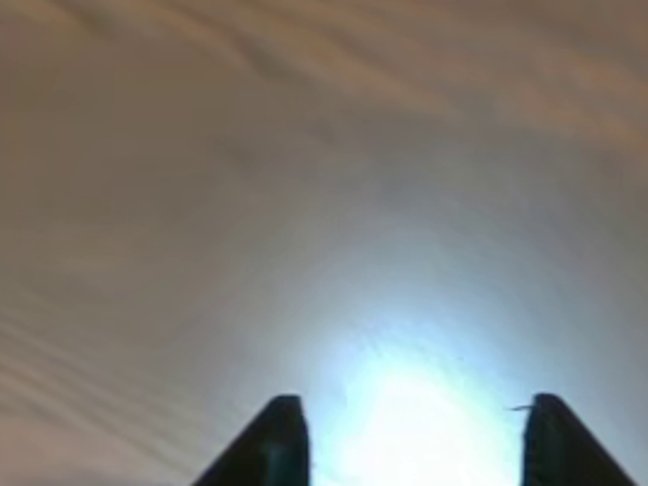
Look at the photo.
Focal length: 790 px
(1) Compare the depth of the point at x=112, y=47 and the point at x=595, y=18. Which is farther?
Solution: The point at x=112, y=47
(2) Give me the depth of the point at x=556, y=64.
Solution: 27.4 centimetres
(3) Estimate depth: the point at x=134, y=317.
Solution: 36.3 centimetres
(4) camera to the point at x=40, y=205 distance pls
Solution: 37.7 centimetres
(5) What's the camera's distance to the point at x=377, y=217?
Solution: 31.0 centimetres
(6) Can you tell how far the point at x=399, y=290 is from the camera?
Solution: 31.0 centimetres
